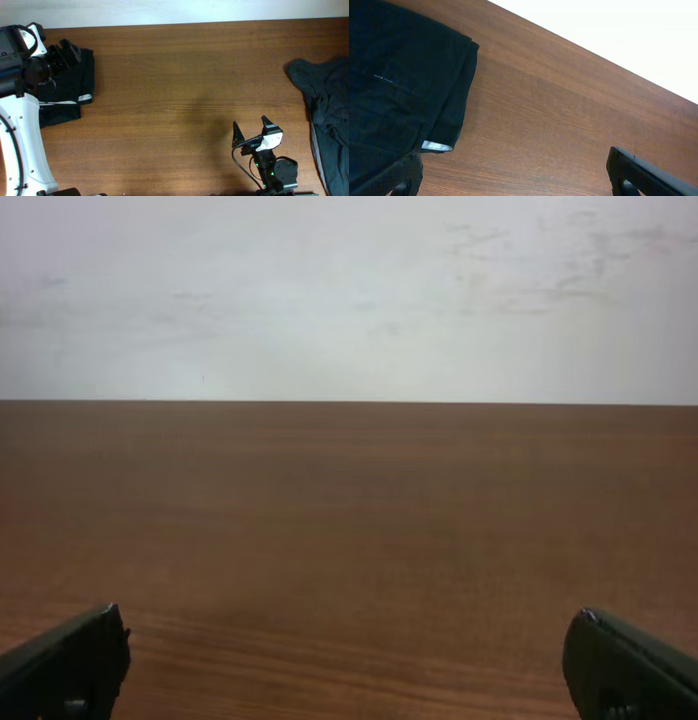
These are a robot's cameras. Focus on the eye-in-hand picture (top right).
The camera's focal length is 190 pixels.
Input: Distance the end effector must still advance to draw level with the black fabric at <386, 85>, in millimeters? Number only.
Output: 196
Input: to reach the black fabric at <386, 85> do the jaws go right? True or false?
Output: false
